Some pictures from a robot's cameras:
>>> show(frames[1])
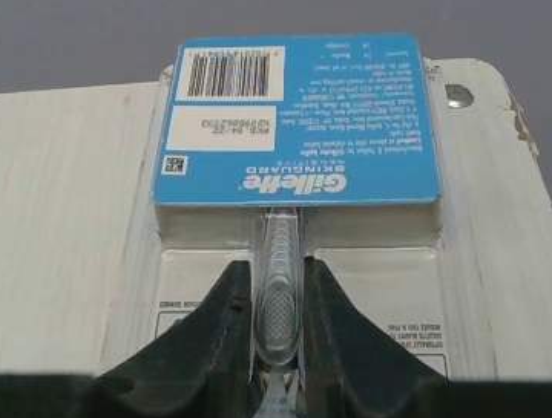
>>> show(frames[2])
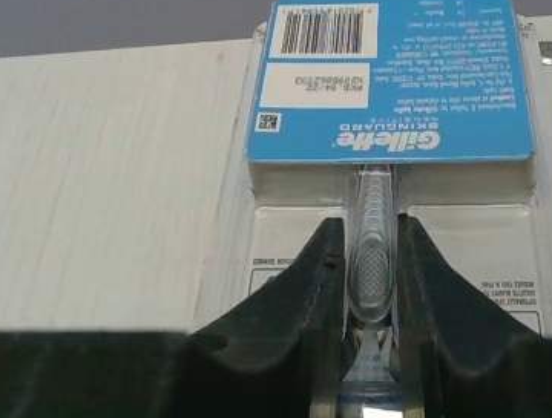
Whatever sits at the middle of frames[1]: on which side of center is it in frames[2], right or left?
Right.

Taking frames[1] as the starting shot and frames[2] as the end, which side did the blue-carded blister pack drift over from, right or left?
Left.

